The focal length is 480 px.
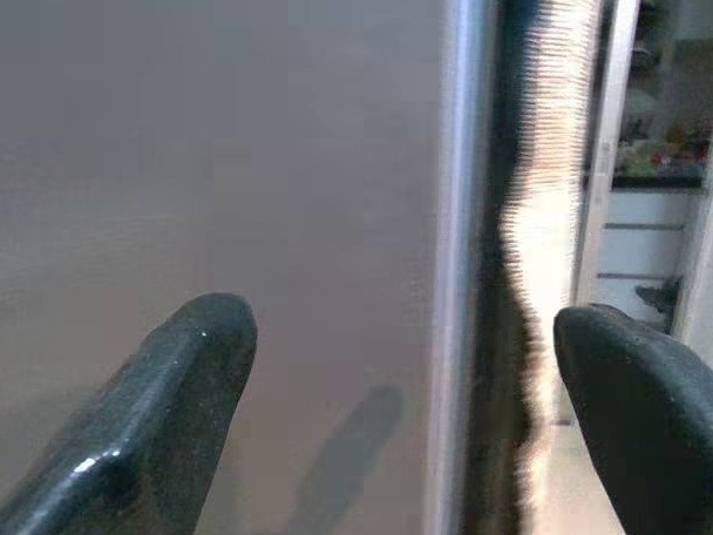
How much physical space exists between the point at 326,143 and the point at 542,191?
66 mm

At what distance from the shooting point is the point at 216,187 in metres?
0.144

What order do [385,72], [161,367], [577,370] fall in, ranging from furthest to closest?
[385,72] → [577,370] → [161,367]

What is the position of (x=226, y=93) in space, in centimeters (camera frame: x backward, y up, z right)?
(-13.5, 4.9, -3.6)

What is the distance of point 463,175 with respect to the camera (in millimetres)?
145

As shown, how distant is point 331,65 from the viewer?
0.429 ft

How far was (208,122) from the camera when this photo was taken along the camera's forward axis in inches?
5.43

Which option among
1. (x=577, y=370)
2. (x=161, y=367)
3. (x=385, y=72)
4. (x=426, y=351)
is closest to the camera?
(x=161, y=367)

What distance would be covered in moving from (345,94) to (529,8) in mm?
55

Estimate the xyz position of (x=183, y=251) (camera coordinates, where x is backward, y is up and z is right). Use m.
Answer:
(-0.153, 0.005, -0.055)

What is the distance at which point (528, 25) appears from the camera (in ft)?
0.421

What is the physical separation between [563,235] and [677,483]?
99 millimetres

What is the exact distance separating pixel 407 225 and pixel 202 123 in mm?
67

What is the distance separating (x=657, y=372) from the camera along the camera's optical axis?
0.227 ft

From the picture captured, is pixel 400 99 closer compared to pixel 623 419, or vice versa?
pixel 623 419

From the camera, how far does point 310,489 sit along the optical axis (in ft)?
0.606

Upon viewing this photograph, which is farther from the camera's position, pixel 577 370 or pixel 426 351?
pixel 426 351

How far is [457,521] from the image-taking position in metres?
0.191

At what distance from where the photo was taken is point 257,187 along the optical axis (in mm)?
144

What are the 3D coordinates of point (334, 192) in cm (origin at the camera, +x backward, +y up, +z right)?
(-14.3, 2.2, -0.7)

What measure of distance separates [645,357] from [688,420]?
0.51 inches

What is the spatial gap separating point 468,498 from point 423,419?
0.046 m

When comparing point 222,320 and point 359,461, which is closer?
point 222,320
